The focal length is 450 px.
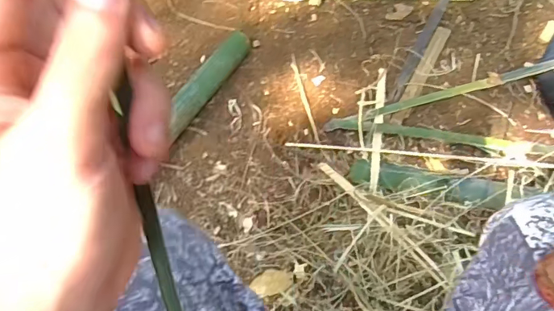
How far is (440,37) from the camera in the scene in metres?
0.938

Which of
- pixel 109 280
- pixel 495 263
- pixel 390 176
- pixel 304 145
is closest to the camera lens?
pixel 109 280

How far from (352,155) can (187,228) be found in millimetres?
552

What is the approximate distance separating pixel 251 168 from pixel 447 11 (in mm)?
546

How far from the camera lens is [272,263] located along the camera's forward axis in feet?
2.580

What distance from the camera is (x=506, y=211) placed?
36.4 centimetres

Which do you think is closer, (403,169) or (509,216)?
(509,216)

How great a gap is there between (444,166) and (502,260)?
0.522 meters

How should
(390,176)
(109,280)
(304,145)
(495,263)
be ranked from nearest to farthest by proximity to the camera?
1. (109,280)
2. (495,263)
3. (390,176)
4. (304,145)

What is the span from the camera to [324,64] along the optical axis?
96.6cm

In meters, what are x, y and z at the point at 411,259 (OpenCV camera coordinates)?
(0.218, 0.167, 0.734)

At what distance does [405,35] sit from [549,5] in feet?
1.122

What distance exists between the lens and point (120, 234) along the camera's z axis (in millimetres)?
161

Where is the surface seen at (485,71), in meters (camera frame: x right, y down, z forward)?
(0.432, -0.174, 0.917)

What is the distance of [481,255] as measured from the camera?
14.43 inches

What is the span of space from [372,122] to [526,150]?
0.923 feet

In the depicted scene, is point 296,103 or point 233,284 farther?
point 296,103

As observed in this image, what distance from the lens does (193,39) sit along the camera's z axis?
1.040 metres

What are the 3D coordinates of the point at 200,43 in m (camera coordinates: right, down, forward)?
(-0.173, -0.258, 1.038)

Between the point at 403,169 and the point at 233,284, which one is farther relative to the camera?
the point at 403,169

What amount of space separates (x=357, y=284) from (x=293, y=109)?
37.3 centimetres

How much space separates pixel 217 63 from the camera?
3.008 feet

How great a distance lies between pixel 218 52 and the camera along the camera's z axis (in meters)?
0.922
